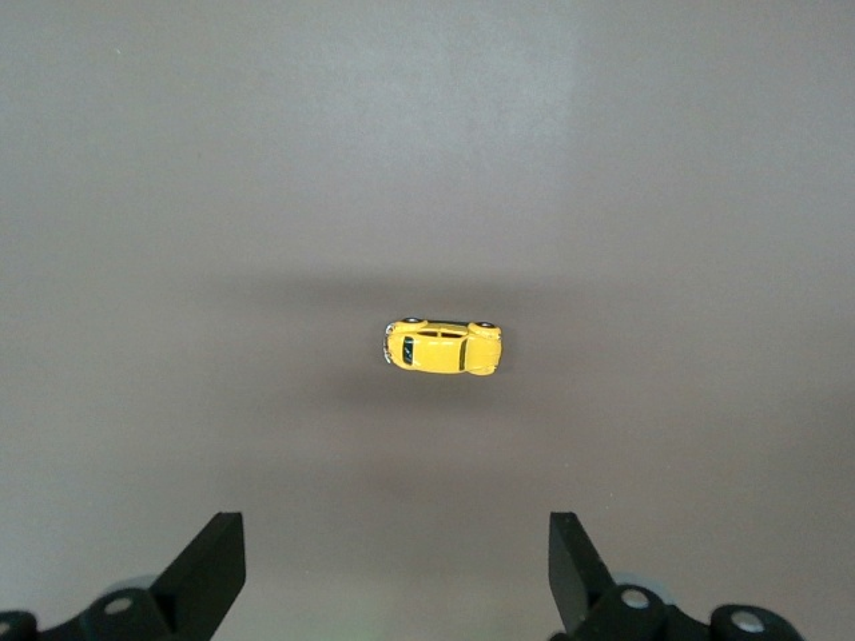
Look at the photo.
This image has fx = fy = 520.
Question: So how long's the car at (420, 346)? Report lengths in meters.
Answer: 0.108 meters.

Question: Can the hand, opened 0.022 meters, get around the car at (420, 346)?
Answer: No.

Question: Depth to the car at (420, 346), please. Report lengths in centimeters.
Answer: 46.5 centimeters.

